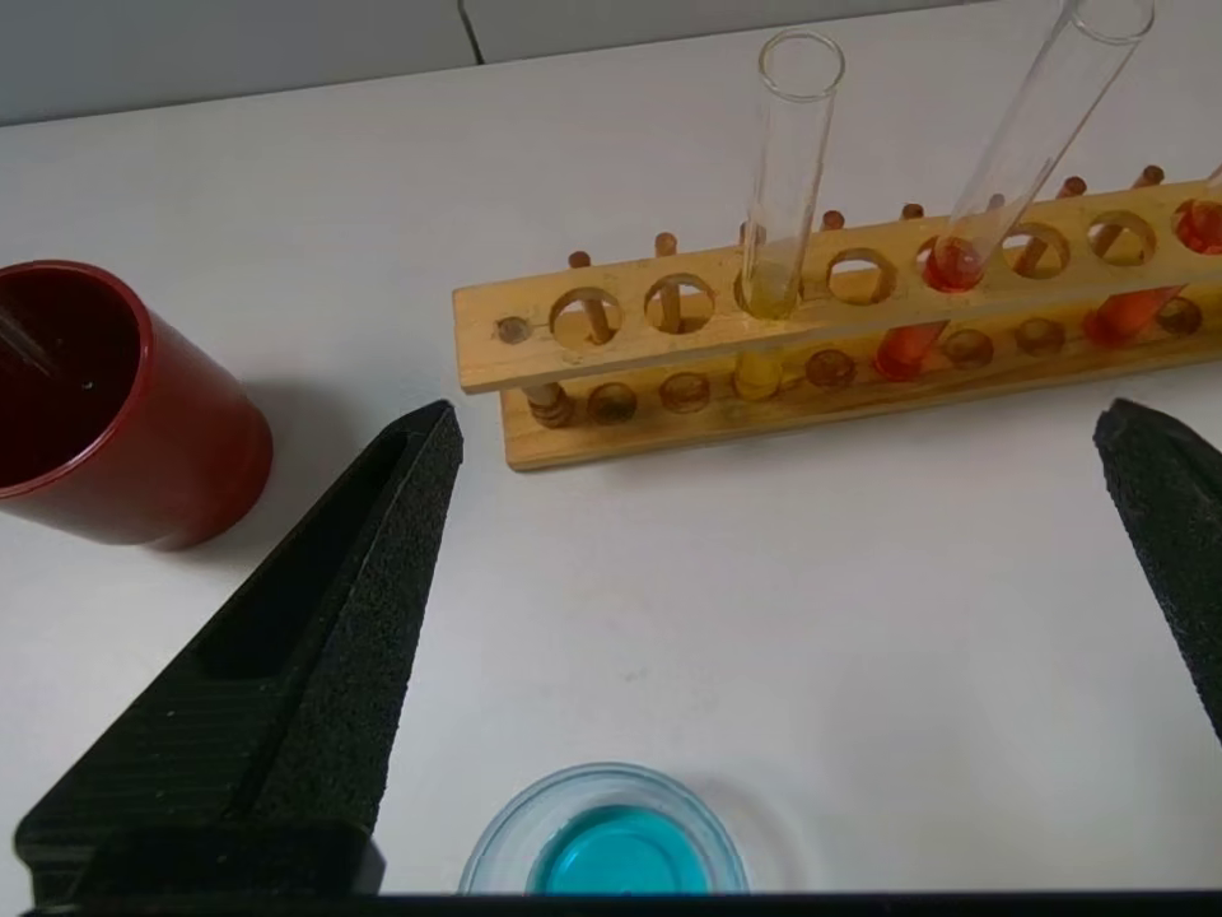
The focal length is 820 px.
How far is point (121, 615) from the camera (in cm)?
31.6
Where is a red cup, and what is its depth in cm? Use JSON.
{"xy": [64, 403], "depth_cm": 30.4}
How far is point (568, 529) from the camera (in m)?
0.33
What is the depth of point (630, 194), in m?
0.39
